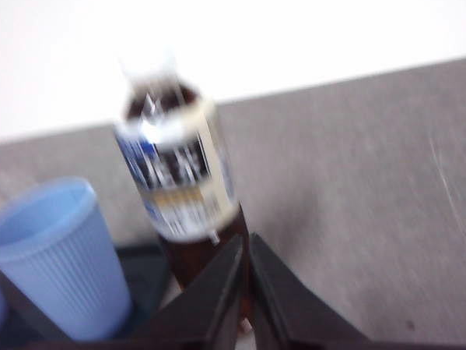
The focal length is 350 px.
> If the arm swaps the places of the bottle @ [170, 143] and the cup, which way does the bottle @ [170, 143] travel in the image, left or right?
left
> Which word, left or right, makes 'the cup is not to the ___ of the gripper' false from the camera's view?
left
